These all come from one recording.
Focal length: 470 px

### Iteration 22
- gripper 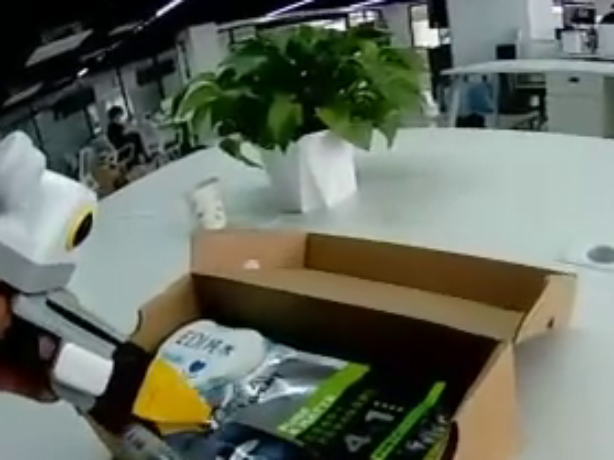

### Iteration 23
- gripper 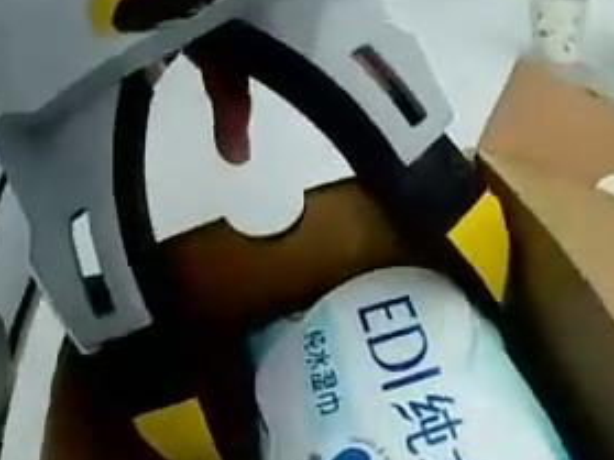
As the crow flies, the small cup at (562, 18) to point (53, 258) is fifty-one centimetres.

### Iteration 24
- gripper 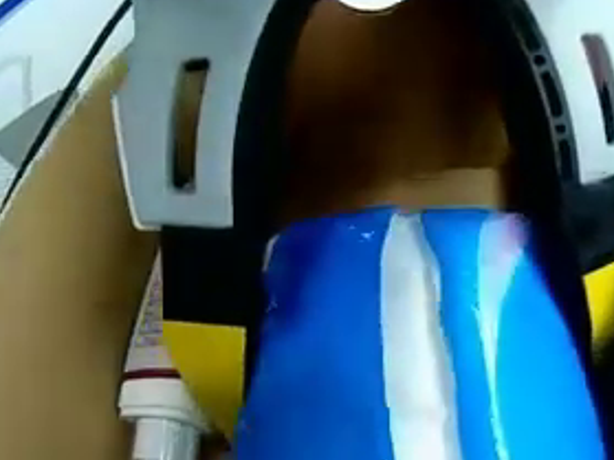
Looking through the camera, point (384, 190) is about nineteen centimetres away.
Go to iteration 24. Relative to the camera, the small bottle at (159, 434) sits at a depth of twelve centimetres.

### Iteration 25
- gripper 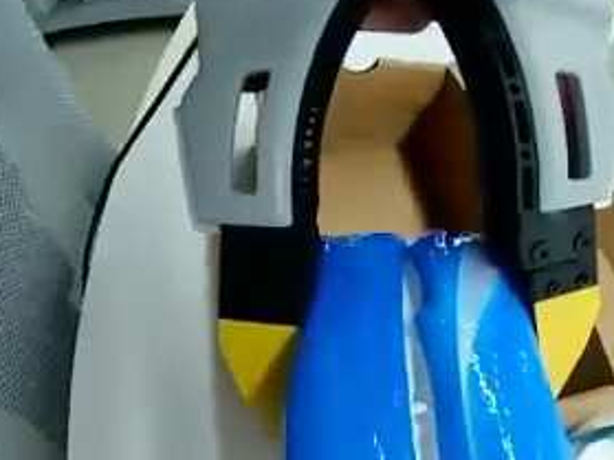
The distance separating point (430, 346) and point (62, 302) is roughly twenty-eight centimetres.
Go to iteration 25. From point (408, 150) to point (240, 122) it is thirty-three centimetres.
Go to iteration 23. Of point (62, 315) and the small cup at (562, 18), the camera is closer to point (62, 315).
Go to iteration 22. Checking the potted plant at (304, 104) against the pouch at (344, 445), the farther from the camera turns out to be the potted plant.
